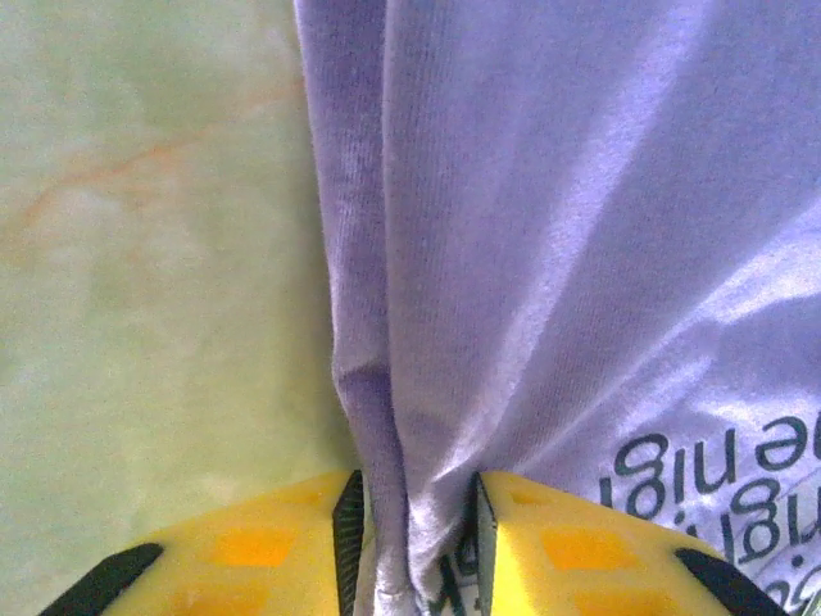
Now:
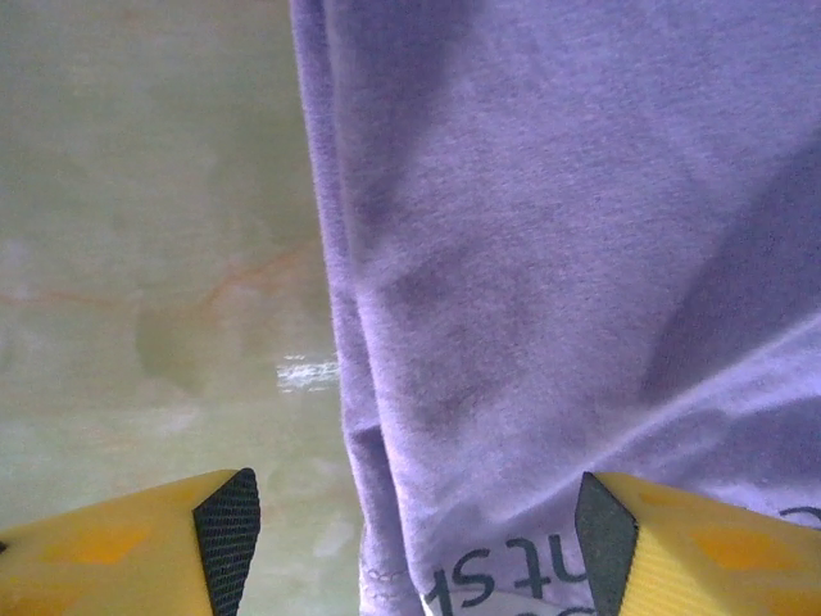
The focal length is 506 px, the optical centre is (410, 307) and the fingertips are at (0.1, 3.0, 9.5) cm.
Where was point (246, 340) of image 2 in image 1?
[100, 285]
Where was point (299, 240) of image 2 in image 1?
[190, 124]
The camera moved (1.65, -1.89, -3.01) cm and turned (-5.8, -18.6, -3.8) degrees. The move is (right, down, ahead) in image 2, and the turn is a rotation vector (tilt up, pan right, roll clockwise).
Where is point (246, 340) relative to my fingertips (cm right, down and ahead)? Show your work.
In image 1: (100, 285)
Lens distortion: small
Without the rotation = (100, 285) rotated by (5.8, 18.6, 3.8) degrees = (296, 226)
Disparity in y = 226 - 340 = -114 px
Pixels from centre = 226 - 307 = -81 px
Depth = (focal length · move down - pixels from centre · move ahead) / disparity = (506 · (-1.89) - (-81) · (-3.01)) / (-114) = (-956.34 - 243.81) / (-114) = -1200.15 / (-114) = 10.5 cm
Right of the camera = (x - centre x) · depth / focal length = (246 - 410) · 10.5 / 506 = -3.4 cm
Down from the camera = (y - centre y) · depth / focal length = (340 - 307) · 10.5 / 506 = 0.7 cm
Offset = (right, down, depth) - fingertips = (-3.4, 0.7, 10.5) - (0.1, 3.0, 9.5) = (-3.5, -2.3, 1.0) cm
Between the fingers? no
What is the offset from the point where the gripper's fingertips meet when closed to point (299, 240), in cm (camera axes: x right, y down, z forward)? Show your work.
In image 1: (190, 124)
Lens distortion: small
Without the rotation = (190, 124) rotated by (5.8, 18.6, 3.8) degrees = (375, 72)
Disparity in y = 72 - 240 = -168 px
Pixels from centre = 72 - 307 = -235 px
Depth = (focal length · move down - pixels from centre · move ahead) / disparity = (506 · (-1.89) - (-235) · (-3.01)) / (-168) = (-956.34 - 707.35) / (-168) = -1663.69 / (-168) = 9.9 cm
Right of the camera = (x - centre x) · depth / focal length = (299 - 410) · 9.9 / 506 = -2.2 cm
Down from the camera = (y - centre y) · depth / focal length = (240 - 307) · 9.9 / 506 = -1.3 cm
Offset = (right, down, depth) - fingertips = (-2.2, -1.3, 9.9) - (0.1, 3.0, 9.5) = (-2.3, -4.3, 0.4) cm
Between the fingers? no
